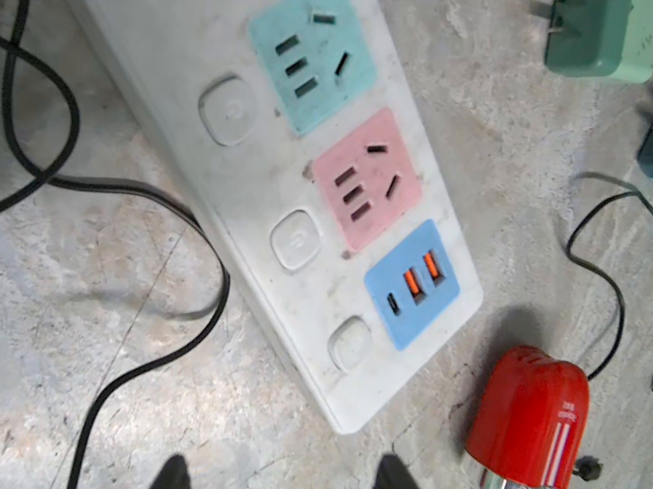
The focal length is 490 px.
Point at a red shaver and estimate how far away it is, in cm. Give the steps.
Position in the image: (527, 430)
Edges: (477, 414), (577, 450)
Size in the image = √((577 − 477)² + (450 − 414)²) = 106 px
Real size ≈ 4.8 cm
Depth = focal length × real size ÷ size in the image = 490 × 4.8 ÷ 106 = 22.2 cm
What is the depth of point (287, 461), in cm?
19.9
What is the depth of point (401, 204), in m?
0.166
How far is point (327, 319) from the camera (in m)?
0.159
